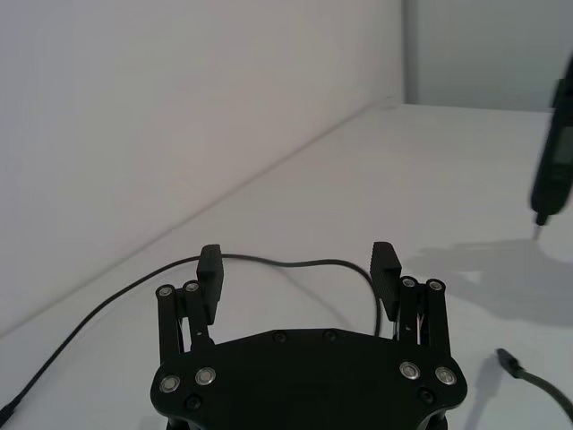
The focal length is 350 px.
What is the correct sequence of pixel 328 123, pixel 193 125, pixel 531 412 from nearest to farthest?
1. pixel 531 412
2. pixel 193 125
3. pixel 328 123

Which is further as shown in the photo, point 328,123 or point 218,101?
point 328,123

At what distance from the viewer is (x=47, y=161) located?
41.2cm

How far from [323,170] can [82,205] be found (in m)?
0.392

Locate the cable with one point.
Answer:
(295, 263)

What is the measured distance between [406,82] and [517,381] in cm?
78.1

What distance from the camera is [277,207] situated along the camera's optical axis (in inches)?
22.64

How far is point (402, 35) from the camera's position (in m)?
0.865

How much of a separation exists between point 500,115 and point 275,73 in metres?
0.433

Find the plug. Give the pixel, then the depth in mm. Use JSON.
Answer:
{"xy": [508, 361], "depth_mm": 275}

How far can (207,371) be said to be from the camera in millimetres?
115

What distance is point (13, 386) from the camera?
361 mm

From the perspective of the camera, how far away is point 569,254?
1.148 ft

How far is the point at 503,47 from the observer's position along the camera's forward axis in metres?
0.715

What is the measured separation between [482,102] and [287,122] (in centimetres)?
45.4

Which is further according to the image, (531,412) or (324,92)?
(324,92)

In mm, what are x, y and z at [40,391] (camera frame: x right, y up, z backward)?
(-244, -175, -348)

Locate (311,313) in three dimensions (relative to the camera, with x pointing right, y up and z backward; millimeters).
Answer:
(27, -103, -373)

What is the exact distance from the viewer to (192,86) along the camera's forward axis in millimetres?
522
